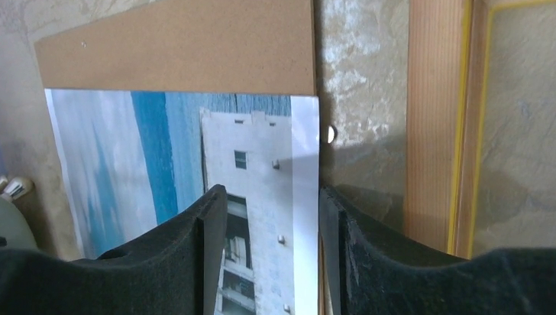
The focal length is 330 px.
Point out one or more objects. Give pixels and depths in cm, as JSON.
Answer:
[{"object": "board", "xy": [176, 45], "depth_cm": 19.2}]

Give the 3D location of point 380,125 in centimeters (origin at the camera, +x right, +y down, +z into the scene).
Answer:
(4.0, -1.3, 13.0)

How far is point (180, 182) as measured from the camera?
21.6 centimetres

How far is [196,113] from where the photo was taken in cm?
19.2

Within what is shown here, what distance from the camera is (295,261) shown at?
0.170 m

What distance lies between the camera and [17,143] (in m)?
0.419

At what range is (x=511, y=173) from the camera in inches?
4.19

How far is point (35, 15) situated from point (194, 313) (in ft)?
1.134

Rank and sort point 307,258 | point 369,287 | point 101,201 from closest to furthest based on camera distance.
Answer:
point 369,287 → point 307,258 → point 101,201

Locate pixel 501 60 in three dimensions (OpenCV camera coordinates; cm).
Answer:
(6.9, -3.0, 10.1)

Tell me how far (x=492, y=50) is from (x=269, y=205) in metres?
0.115

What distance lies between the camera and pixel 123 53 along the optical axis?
227 mm

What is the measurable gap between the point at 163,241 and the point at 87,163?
0.263 meters

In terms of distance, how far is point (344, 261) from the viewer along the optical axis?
0.096m

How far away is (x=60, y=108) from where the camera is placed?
0.313 metres

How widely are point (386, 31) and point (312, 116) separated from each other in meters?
0.045

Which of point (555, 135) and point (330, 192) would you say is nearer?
point (555, 135)

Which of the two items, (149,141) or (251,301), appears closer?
(251,301)
